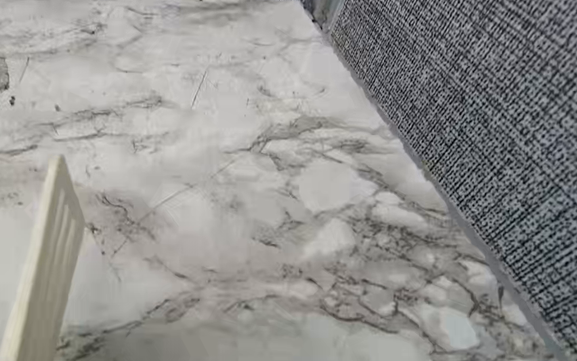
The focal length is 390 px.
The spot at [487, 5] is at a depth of 34.7 cm.
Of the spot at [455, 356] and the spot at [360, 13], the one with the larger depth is the spot at [360, 13].
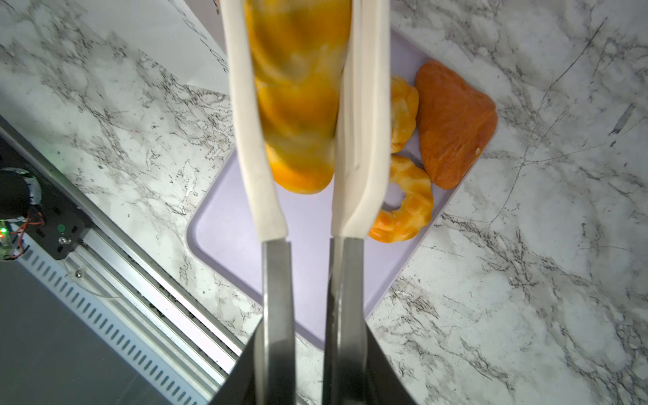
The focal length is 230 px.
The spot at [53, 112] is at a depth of 32.4 cm.
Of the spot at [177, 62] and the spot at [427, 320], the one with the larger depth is the spot at [427, 320].
